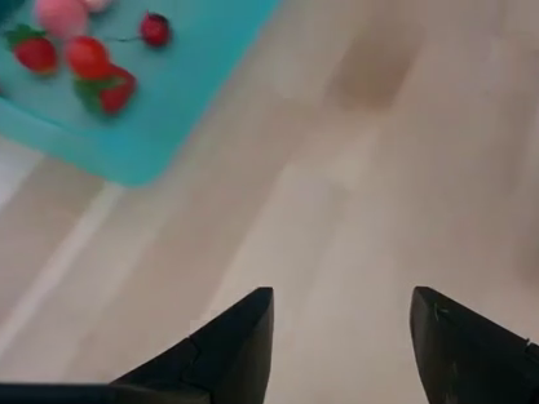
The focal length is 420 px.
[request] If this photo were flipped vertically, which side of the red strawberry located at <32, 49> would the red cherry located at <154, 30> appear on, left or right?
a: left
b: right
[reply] b
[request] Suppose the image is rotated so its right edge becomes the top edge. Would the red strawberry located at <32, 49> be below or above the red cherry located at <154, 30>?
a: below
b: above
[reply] a
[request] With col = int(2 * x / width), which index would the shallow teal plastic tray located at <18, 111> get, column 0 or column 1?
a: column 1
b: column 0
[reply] b
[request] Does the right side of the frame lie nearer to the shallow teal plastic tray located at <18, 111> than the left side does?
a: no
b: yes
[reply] a
